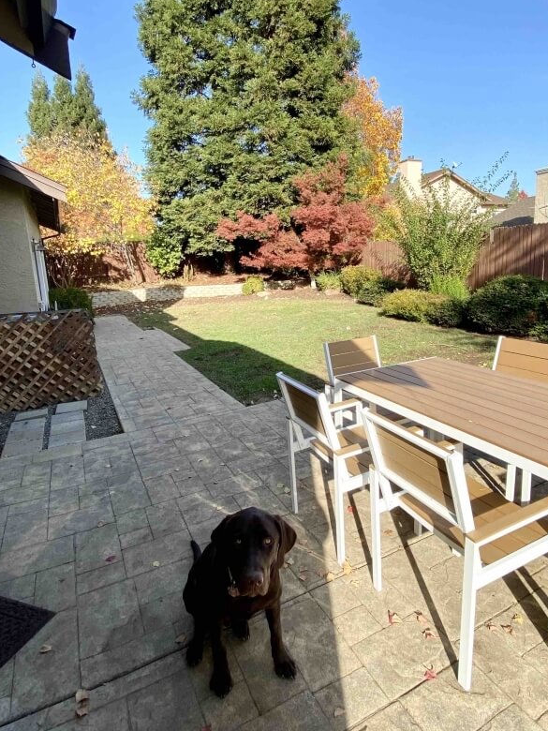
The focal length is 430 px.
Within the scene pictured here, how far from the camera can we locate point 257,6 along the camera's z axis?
54.3 feet

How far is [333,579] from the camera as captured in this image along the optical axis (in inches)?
99.3

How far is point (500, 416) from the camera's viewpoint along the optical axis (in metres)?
2.41

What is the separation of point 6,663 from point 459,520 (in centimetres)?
218

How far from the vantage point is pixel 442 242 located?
10905mm

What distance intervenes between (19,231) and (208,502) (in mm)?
7123

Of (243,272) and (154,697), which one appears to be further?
(243,272)

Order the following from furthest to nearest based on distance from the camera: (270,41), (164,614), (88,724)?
(270,41) > (164,614) > (88,724)

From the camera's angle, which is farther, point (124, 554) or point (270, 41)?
point (270, 41)

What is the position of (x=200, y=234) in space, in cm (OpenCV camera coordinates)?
(-334, -606, 1919)

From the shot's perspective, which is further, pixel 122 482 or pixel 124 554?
pixel 122 482

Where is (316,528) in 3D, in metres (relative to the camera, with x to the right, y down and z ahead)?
(0.28, 1.08, 3.00)

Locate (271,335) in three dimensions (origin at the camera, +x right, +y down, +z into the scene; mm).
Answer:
(-66, -769, 10073)

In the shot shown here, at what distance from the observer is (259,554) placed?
1.74 m

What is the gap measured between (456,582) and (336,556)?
2.19ft

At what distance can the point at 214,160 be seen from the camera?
1787cm

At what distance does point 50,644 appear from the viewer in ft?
7.32

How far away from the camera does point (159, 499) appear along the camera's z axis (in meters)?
3.39

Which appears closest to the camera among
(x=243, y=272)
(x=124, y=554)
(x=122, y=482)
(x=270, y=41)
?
(x=124, y=554)

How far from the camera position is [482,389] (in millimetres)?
2895

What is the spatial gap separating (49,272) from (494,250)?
55.5 ft

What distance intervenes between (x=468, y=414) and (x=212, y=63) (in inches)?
795

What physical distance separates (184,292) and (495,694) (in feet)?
60.1
